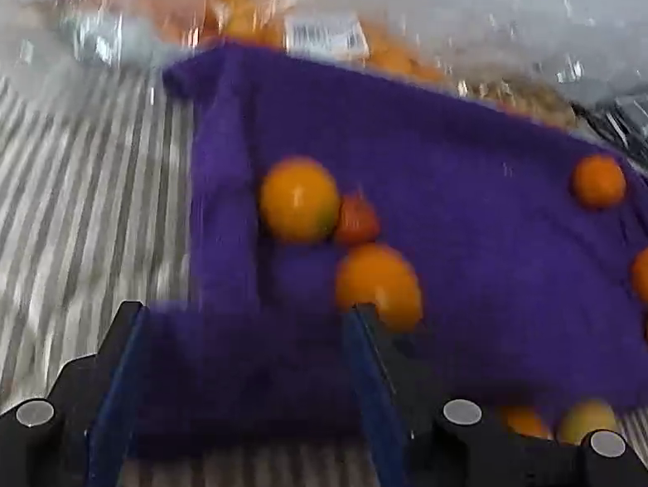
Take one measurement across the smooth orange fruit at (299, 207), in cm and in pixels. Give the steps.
Actual size ≈ 3.5 cm
Opposite edges: (299, 158), (299, 242)
Apparent size = 242 - 158 = 84 px
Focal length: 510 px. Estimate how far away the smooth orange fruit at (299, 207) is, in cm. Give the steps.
Depth = focal length * actual size / apparent size = 510 * 3.5 / 84 = 21.2 cm
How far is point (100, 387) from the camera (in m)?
0.084
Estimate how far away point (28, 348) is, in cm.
15.4
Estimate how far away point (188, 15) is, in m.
0.292
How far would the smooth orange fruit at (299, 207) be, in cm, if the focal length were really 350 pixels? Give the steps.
Depth = focal length * actual size / apparent size = 350 * 3.5 / 84 = 14.6 cm
